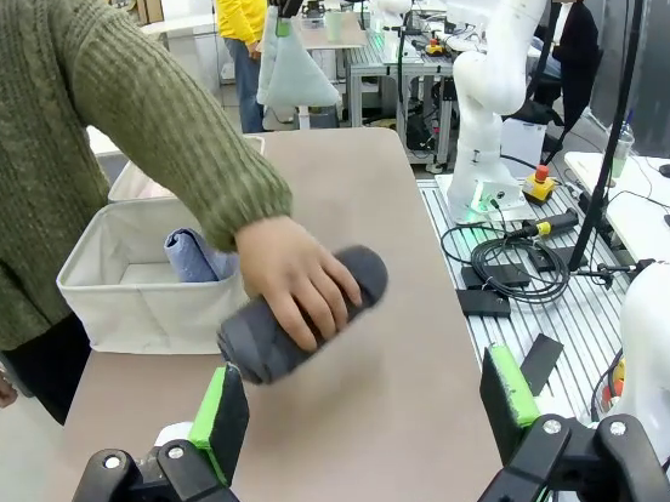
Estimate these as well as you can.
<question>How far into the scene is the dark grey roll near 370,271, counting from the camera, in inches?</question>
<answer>The camera is 19.4 inches from the dark grey roll near 370,271.</answer>
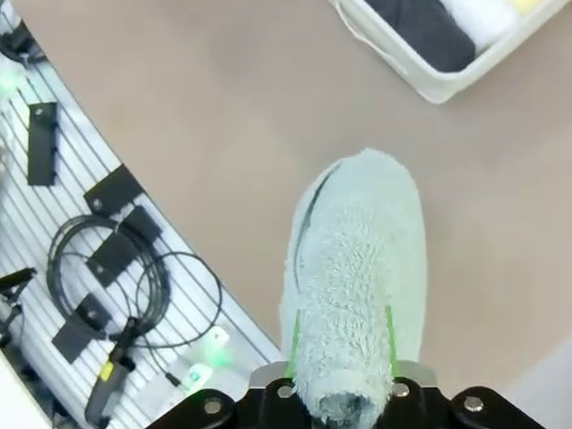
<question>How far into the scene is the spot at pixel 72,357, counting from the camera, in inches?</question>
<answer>The camera is 31.7 inches from the spot at pixel 72,357.</answer>
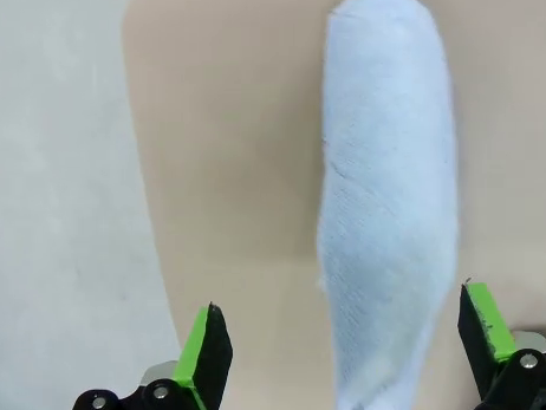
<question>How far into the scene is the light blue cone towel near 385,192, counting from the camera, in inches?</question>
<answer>The camera is 9.0 inches from the light blue cone towel near 385,192.</answer>
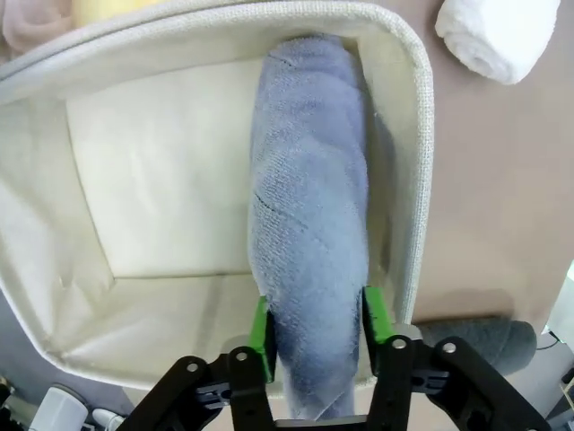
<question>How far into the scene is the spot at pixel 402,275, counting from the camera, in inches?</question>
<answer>The camera is 6.4 inches from the spot at pixel 402,275.</answer>
